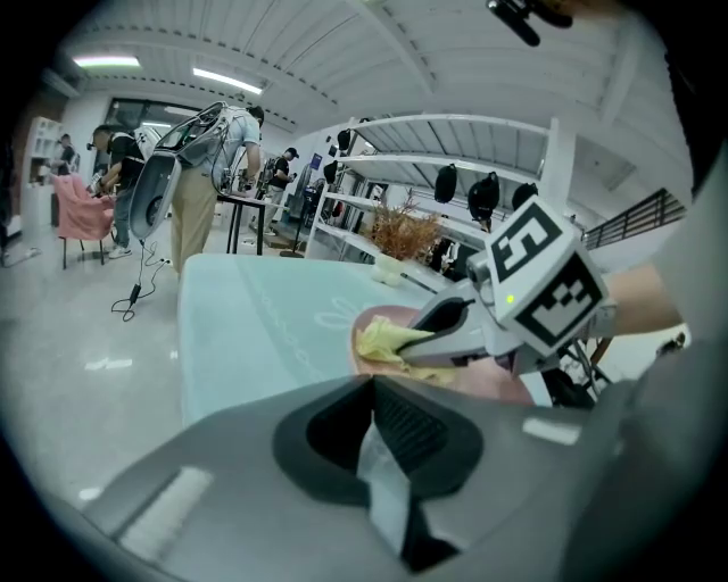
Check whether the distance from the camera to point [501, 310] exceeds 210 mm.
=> no
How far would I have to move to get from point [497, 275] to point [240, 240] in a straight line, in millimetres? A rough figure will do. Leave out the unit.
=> 3325
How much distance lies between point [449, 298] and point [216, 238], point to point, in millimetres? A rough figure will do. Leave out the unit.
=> 3345
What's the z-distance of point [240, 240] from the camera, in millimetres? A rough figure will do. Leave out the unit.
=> 2433
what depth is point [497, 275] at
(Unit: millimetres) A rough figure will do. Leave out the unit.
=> 104
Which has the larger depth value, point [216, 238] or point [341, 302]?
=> point [216, 238]
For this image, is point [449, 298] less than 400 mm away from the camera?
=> yes
